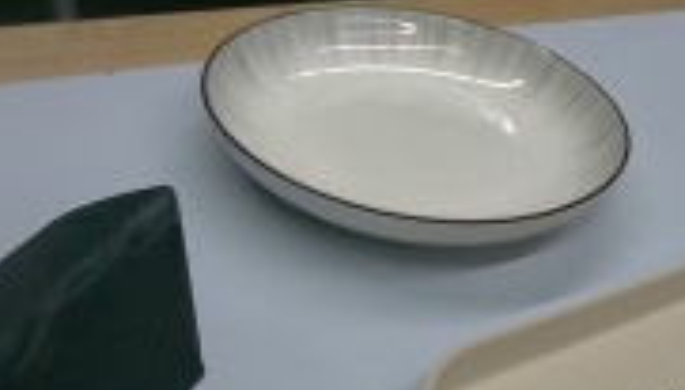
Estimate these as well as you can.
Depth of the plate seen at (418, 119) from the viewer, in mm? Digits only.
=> 408
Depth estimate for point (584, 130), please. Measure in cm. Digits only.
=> 37.5
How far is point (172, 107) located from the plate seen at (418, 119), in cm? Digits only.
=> 11.3
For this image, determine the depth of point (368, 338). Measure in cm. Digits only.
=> 27.6
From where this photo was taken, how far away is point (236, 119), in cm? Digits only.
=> 36.3
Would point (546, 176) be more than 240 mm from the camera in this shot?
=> yes
